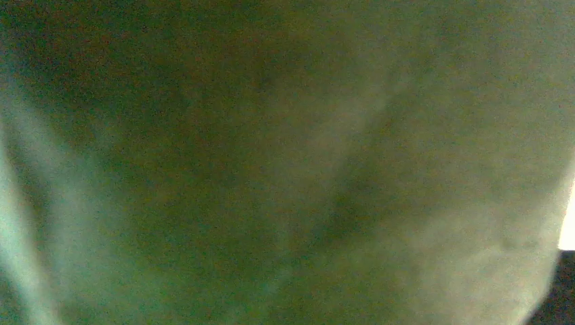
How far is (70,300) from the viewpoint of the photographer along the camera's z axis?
28mm

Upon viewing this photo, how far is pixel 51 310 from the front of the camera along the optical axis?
2.8 cm

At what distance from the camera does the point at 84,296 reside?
0.028 metres

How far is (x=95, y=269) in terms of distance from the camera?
0.096ft
